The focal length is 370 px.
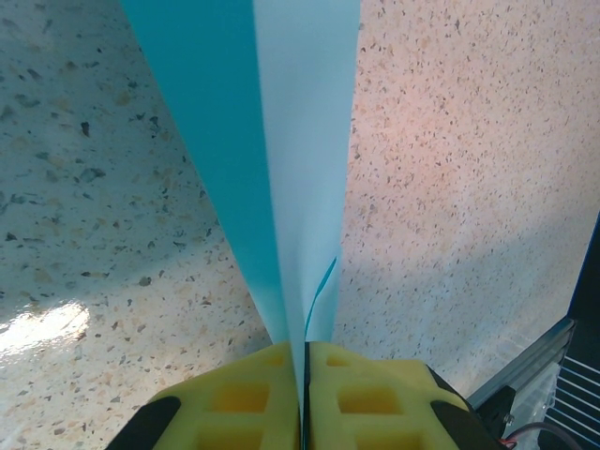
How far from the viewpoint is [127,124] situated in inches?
3.93

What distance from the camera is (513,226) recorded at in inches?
11.48

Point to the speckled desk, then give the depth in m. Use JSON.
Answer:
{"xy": [469, 187], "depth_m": 0.229}

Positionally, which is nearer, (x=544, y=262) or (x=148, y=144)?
(x=148, y=144)

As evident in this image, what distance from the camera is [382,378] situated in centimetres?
6.9

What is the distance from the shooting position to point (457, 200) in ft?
0.736

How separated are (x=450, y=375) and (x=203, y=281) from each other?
0.827 ft

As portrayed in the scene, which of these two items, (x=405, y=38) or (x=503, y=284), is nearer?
(x=405, y=38)

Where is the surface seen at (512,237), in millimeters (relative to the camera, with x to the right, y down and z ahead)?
(174, 11, 297)

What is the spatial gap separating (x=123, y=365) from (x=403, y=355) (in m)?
0.176

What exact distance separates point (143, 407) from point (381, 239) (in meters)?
0.144

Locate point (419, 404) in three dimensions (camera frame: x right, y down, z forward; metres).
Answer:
(0.020, 0.030, 0.061)

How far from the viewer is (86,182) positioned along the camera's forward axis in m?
0.097

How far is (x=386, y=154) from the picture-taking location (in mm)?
171

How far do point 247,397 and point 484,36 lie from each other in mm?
213

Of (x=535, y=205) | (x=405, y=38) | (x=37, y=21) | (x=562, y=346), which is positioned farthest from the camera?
(x=562, y=346)

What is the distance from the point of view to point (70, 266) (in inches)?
3.96

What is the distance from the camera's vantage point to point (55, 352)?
0.104m
